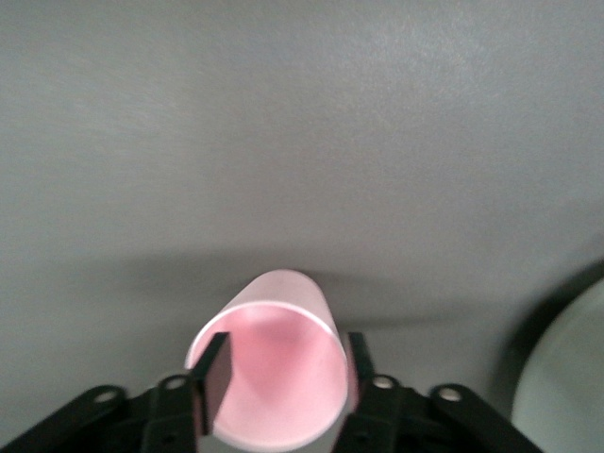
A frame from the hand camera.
Depth comparison of the spot at [88, 394] and the spot at [573, 105]: the farther is the spot at [573, 105].
Depth comparison of the spot at [308, 340] and the spot at [504, 421]: the farther is the spot at [308, 340].
The spot at [167, 201] is at a depth of 0.244 m.
In the real scene, the spot at [573, 105] and the spot at [167, 201] are separated by 0.267 m, point to point.
Judging by eye, the spot at [281, 224] is 0.245 m from the camera.
Seen from the camera, the spot at [237, 243] lies at a depth of 0.248 m.
